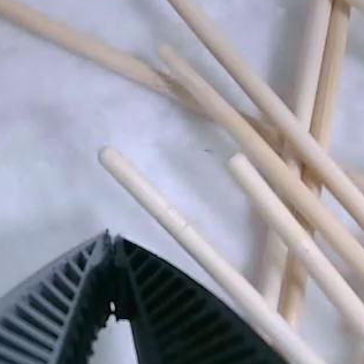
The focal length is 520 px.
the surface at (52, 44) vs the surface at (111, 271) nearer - The surface at (111, 271).
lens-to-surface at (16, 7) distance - 0.151 m.
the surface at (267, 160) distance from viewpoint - 0.137 m.
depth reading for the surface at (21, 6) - 0.151 m.
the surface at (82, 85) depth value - 0.148 m.
